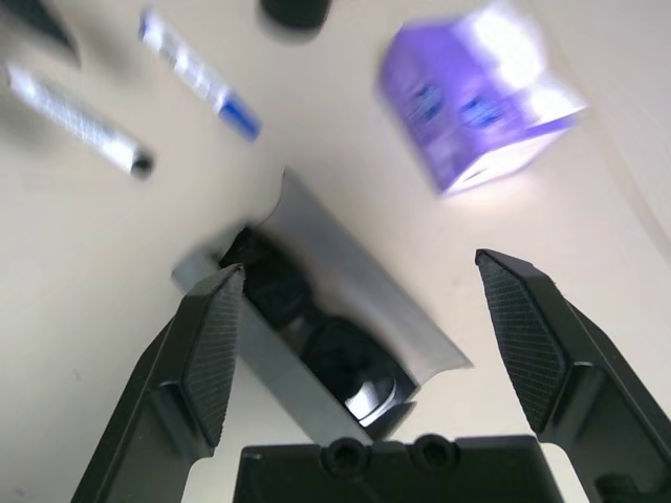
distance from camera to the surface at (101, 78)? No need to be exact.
29 cm
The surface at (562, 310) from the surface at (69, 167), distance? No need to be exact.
28 cm
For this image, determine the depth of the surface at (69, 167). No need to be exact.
26 cm
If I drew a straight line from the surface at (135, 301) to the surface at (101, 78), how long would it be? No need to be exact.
17 cm
